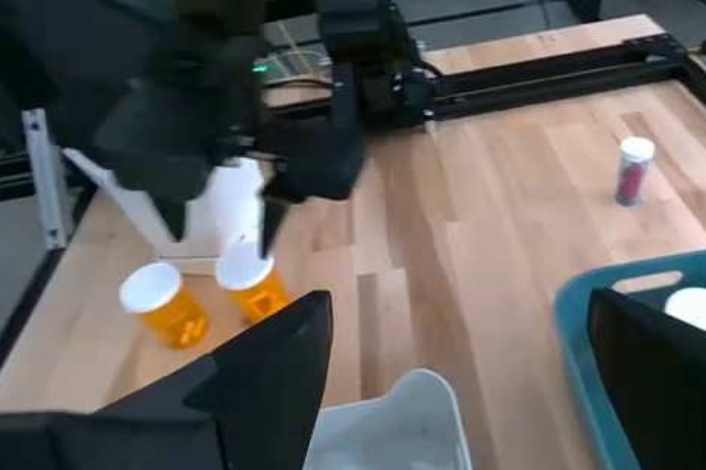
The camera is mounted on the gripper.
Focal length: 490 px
Horizontal alignment with the white cap at column 152, row 285 requires moving which way, left or right?
Answer:
left
how much further does the gripper need to advance to be level with the white cap at column 152, row 285
In centimeters, please. Roughly is fine.
Answer:
24 centimeters
